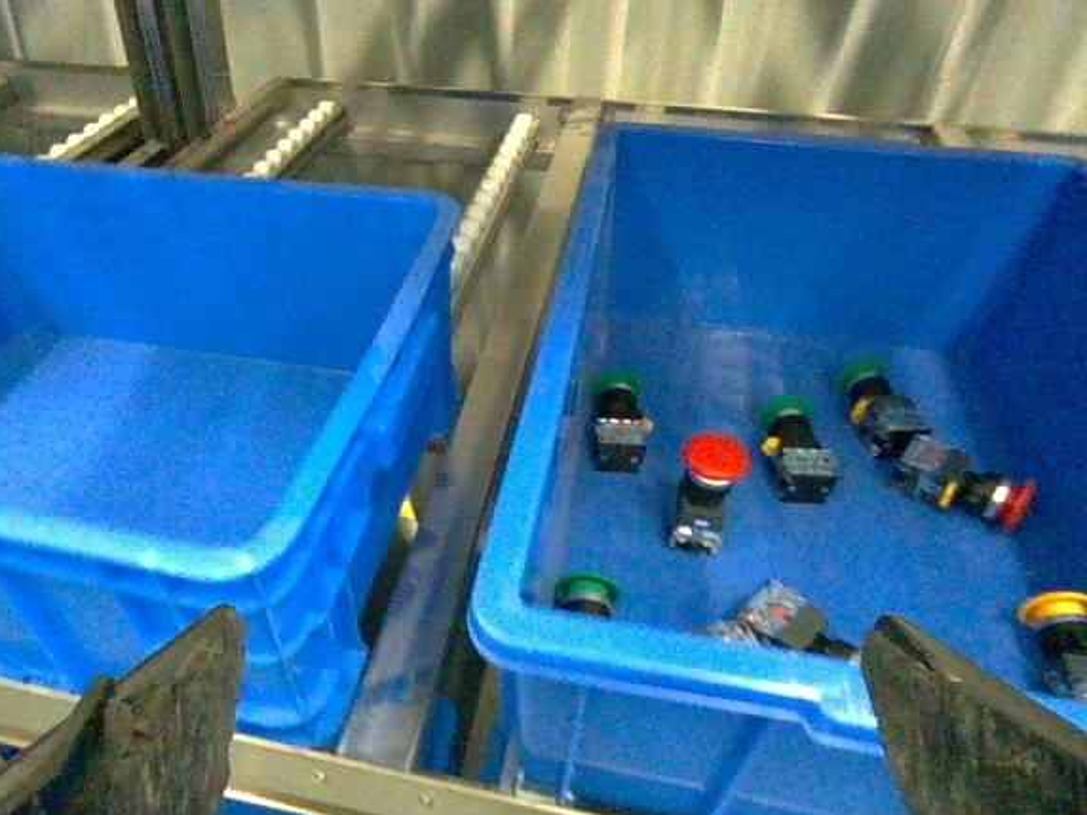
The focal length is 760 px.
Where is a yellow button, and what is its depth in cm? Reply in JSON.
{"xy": [1053, 606], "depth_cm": 42.3}
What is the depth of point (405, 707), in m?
0.39
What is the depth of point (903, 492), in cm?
52.9
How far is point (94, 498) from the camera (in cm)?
52.4
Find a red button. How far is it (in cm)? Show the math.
Pixel: (717, 458)
Edge pixels: (685, 458), (749, 458)
Apparent size = 749 − 685 = 64 px
True size ≈ 4.2 cm
Distance = focal length × true size ÷ apparent size = 760 × 4.2 ÷ 64 = 49.9 cm
